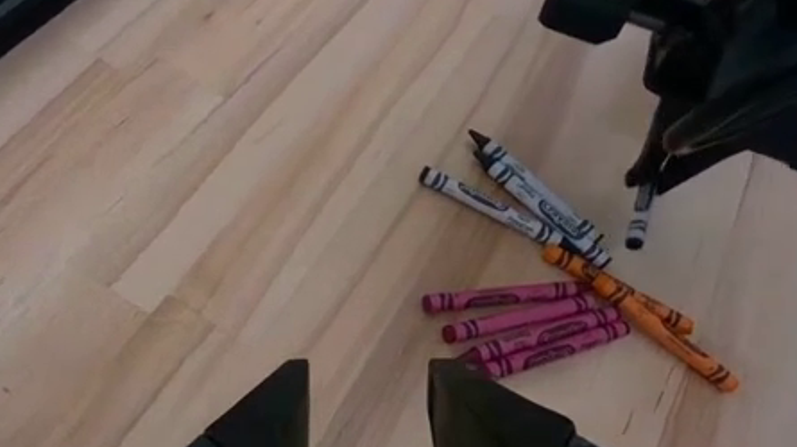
For the orange crayon at (611, 290) and the magenta crayon at (479, 328), the object closer to the fingertips of the gripper is the magenta crayon.
Comparing the grey-white crayon at (647, 192) with the pink crayon at (452, 301), the object closer to the gripper's fingertips is the pink crayon.
